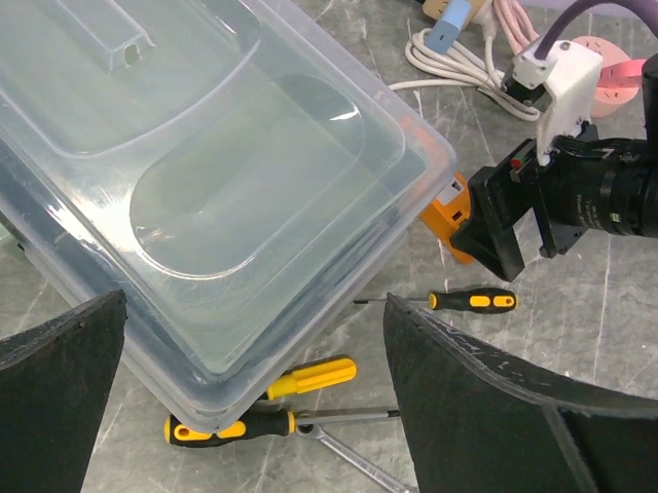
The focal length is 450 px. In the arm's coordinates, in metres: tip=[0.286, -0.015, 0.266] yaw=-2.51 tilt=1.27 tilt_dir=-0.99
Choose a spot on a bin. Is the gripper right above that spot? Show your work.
Bin: at (176, 153)
Going straight down, the gripper lands at: (240, 328)
Offset right in the image ≈ -0.034 m
Offset up in the image ≈ 0.079 m
Image right, in the arm's axes = (cos(yaw), sin(yaw)) = (cos(-2.51), sin(-2.51)) = (-0.807, -0.590)
Image up, in the arm's axes = (-sin(yaw), cos(yaw)) = (0.590, -0.807)
Move = offset right × image right + offset up × image up = -0.034 × (-0.807, -0.590) + 0.079 × (0.590, -0.807) = (0.074, -0.044) m
Goal = tip + move = (0.286, -0.015) + (0.074, -0.044) = (0.360, -0.059) m
Distance to move = √(0.074² + (-0.044)²) = 0.086 m
Lined up (within 0.02 m)? 0.086 ≥ 0.02, so no
